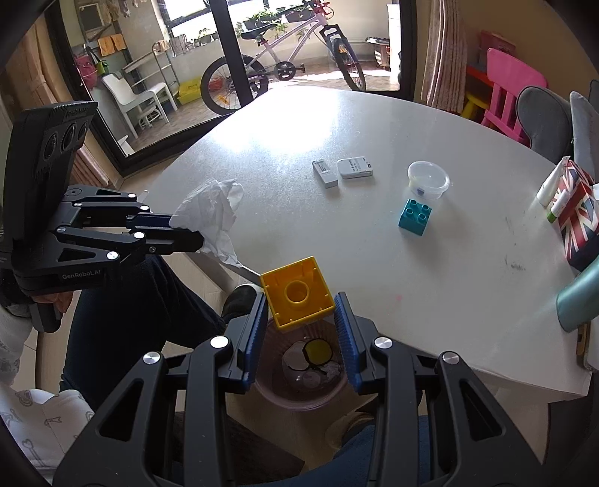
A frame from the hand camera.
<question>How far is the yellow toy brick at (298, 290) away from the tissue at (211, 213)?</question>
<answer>75 mm</answer>
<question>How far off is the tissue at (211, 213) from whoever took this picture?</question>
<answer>142 mm</answer>
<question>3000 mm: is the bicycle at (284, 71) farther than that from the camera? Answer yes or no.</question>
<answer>No</answer>
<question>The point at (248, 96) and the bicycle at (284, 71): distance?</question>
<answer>378 mm</answer>
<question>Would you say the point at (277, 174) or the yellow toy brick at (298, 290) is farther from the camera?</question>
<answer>The point at (277, 174)</answer>
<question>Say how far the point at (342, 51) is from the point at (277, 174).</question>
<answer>1564 mm</answer>
